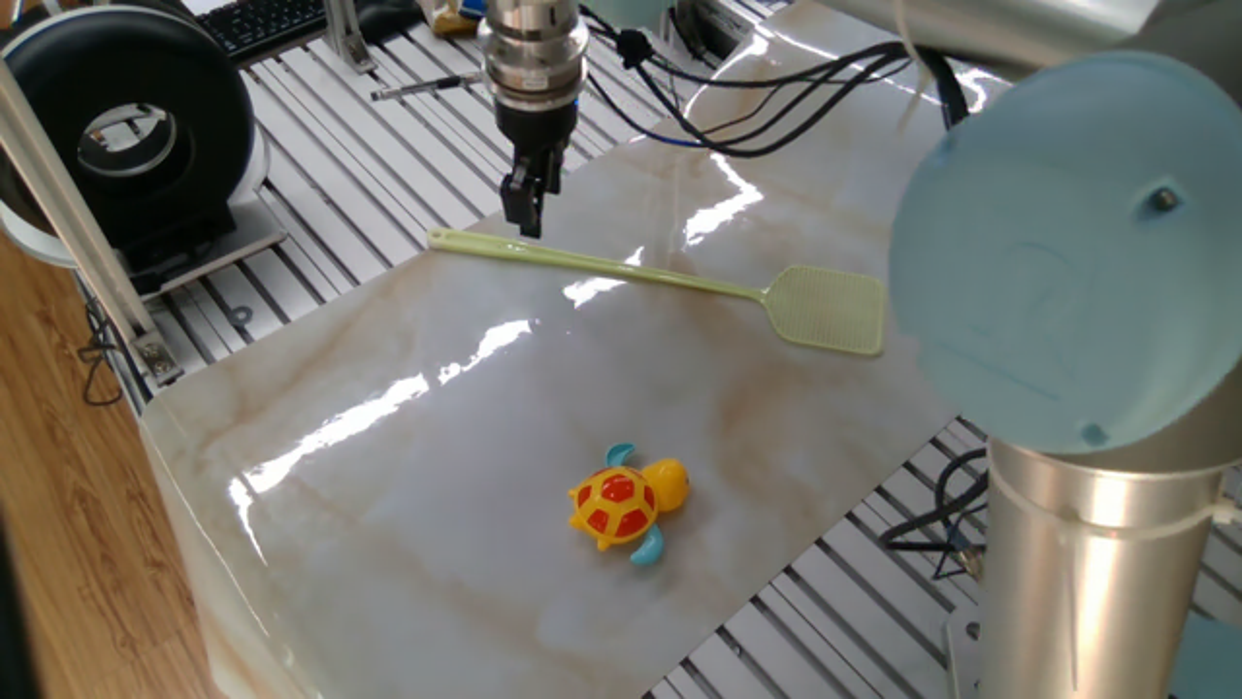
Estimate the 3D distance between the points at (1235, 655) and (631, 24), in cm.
54.3
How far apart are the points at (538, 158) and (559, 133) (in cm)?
3.5
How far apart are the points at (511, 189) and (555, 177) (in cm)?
12.3
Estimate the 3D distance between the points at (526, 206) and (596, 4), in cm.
27.3
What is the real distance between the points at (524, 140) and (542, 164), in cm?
4.3
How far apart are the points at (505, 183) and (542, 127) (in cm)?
5.9
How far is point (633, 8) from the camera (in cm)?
55.9
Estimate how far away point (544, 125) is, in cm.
75.9
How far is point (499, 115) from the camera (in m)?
0.767
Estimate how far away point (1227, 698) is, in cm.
53.4
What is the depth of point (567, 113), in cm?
76.5
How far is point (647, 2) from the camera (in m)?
0.562
